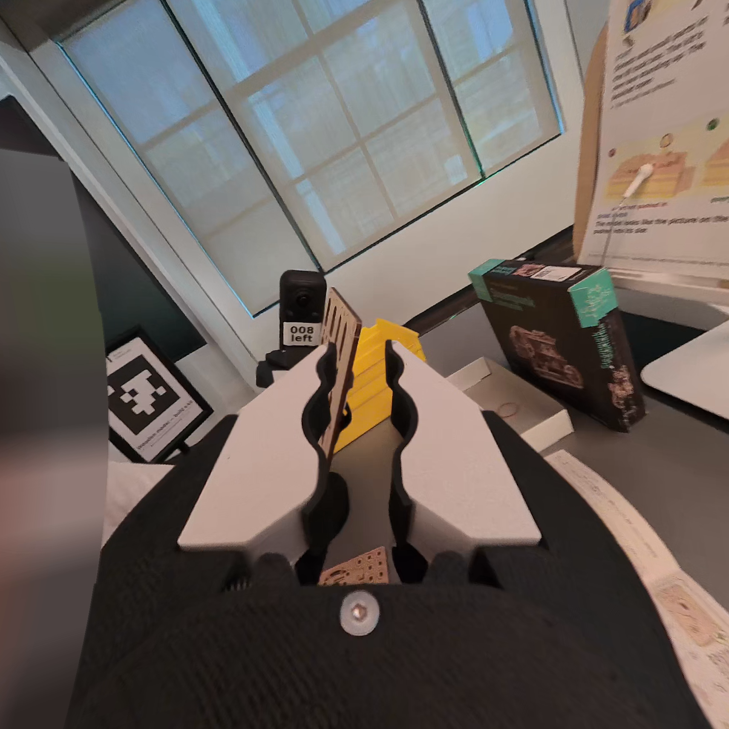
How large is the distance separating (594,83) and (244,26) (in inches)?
120.47

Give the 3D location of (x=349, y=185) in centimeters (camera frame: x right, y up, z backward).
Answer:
(-12.7, 142.8, -278.9)

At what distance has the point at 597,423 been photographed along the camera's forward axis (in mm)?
369

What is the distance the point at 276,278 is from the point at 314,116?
122.2 centimetres

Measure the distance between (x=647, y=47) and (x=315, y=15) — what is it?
3087 millimetres

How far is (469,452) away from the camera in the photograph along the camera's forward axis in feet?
0.27

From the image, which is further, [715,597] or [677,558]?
[677,558]

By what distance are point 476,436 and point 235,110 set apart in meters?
3.21

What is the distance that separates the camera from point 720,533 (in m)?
0.24

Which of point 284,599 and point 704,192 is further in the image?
point 704,192

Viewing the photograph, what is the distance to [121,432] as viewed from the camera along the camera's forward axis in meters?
0.82

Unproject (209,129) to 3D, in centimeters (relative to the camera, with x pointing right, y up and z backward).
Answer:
(-112.8, 169.6, -254.1)

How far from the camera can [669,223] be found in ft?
0.92

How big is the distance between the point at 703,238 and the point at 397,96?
3071 mm

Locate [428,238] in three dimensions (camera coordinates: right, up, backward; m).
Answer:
(0.534, 1.052, -2.923)

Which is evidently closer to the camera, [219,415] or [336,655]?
[336,655]

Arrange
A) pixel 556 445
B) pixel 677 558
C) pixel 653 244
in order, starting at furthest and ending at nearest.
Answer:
pixel 556 445 → pixel 653 244 → pixel 677 558

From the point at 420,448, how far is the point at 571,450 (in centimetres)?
34.9

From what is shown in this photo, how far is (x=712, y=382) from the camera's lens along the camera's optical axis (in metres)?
0.34

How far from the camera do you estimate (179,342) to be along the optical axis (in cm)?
144.3

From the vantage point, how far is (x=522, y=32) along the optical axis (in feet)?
8.68

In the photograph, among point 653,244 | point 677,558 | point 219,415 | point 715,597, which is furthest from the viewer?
point 219,415

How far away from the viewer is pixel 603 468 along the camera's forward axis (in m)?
0.33
